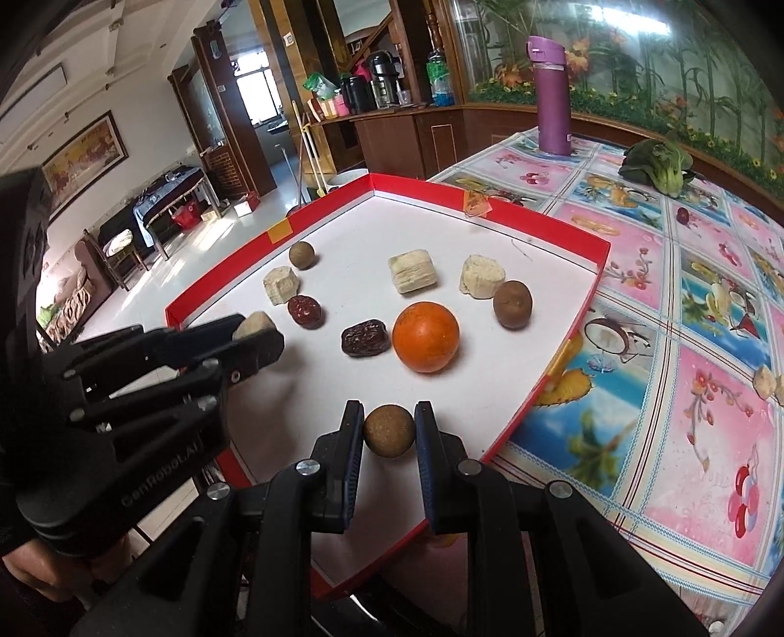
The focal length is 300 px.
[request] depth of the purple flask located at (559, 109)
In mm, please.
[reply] The depth is 340 mm.
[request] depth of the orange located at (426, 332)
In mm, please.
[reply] The depth is 136 mm.
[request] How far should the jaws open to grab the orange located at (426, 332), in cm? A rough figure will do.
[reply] About 3 cm across.
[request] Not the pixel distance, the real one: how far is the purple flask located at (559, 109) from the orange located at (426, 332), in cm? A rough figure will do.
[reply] Best guess: 50 cm.
